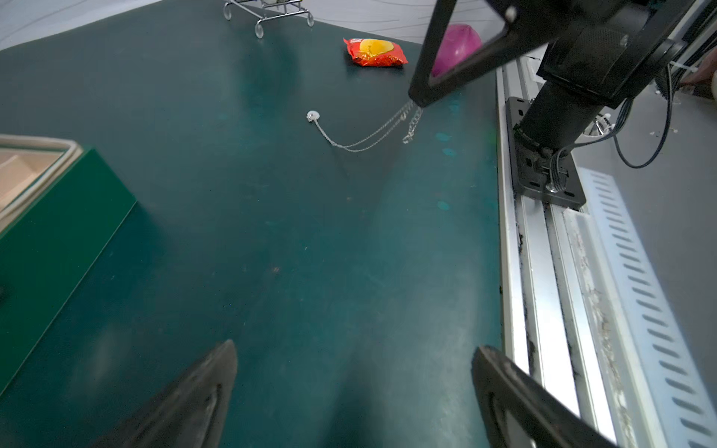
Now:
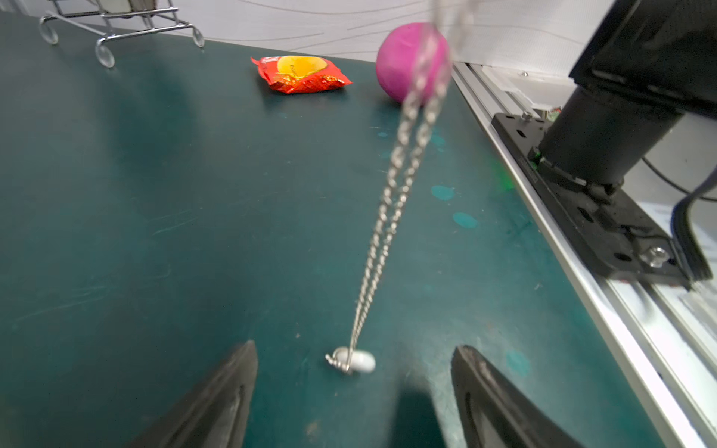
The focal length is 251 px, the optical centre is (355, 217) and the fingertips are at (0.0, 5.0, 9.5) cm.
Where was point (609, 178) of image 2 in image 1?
[557, 144]
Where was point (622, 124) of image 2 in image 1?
[563, 107]
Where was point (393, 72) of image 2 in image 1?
[434, 59]
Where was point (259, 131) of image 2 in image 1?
[338, 91]
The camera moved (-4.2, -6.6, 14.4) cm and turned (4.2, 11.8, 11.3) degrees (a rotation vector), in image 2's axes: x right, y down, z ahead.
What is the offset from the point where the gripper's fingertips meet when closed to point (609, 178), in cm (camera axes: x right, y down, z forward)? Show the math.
Same point in image 1: (557, 144)
Lens distortion: small
Without the rotation = (557, 144) rotated by (-4.2, -11.8, -11.3) degrees = (467, 143)
Parallax in x = 467 - 609 = -142 px
Pixels from centre = 467 - 355 = 112 px
Depth = (focal length * move right - pixels from centre * move ahead) / parallax = (251 * (-4.2) - 112 * 14.4) / (-142) = (-1054.2 - 1612.8) / (-142) = -2667 / (-142) = 18.8 cm
Right of the camera = (x - centre x) * depth / focal length = (609 - 355) * 18.8 / 251 = 19.0 cm
Down from the camera = (y - centre y) * depth / focal length = (178 - 217) * 18.8 / 251 = -2.9 cm
Offset = (right, down, depth) - fingertips = (19.0, -2.9, 18.8) - (0.0, 5.0, 9.5) = (19.0, -7.9, 9.3) cm
Between the fingers? no
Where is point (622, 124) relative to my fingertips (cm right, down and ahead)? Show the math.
Same point in image 1: (563, 107)
Lens distortion: small
Without the rotation = (563, 107) rotated by (-4.2, -11.8, -11.3) degrees = (464, 112)
Parallax in x = 464 - 622 = -158 px
Pixels from centre = 464 - 355 = 109 px
Depth = (focal length * move right - pixels from centre * move ahead) / parallax = (251 * (-4.2) - 109 * 14.4) / (-158) = (-1054.2 - 1569.6) / (-158) = -2623.8 / (-158) = 16.6 cm
Right of the camera ≈ 17.8 cm
Down from the camera ≈ -5.8 cm
Offset = (right, down, depth) - fingertips = (17.8, -5.8, 16.6) - (0.0, 5.0, 9.5) = (17.8, -10.8, 7.1) cm
Between the fingers? no
